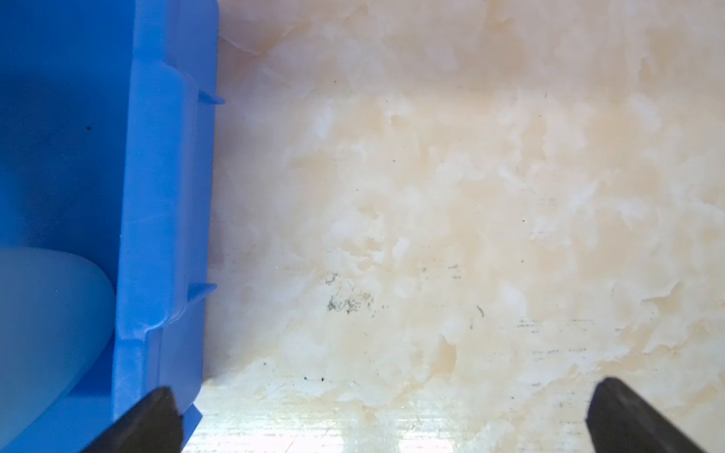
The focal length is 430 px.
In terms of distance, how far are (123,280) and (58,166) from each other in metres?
0.135

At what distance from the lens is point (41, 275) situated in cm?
20.8

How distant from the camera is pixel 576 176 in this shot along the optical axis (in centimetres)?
25.0

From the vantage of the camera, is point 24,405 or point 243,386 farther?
point 243,386

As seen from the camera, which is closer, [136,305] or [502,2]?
[136,305]

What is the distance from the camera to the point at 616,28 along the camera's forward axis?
0.241m

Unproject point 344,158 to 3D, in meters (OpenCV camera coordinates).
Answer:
(-0.010, -0.039, 0.251)

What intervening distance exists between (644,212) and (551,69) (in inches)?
3.93

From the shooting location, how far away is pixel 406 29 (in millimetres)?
244

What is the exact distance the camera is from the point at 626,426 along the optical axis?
0.085 metres

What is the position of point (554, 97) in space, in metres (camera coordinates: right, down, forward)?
(0.118, -0.075, 0.246)

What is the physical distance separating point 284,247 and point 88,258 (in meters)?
0.108

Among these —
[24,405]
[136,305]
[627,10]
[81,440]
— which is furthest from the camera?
[81,440]

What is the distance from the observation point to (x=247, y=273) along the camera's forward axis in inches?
10.11

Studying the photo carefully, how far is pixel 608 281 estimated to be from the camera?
0.835 ft

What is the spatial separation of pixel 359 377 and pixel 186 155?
0.521 ft

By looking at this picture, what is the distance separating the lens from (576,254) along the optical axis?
25.4 cm

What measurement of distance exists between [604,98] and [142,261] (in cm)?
25.7

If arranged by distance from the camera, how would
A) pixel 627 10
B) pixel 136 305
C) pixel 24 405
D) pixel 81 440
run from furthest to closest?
pixel 81 440 > pixel 627 10 > pixel 24 405 > pixel 136 305

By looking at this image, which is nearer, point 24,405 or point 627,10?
point 24,405

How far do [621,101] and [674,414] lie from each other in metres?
0.178

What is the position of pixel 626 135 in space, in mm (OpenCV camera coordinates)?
(163, -53, 247)

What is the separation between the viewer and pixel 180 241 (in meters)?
0.161
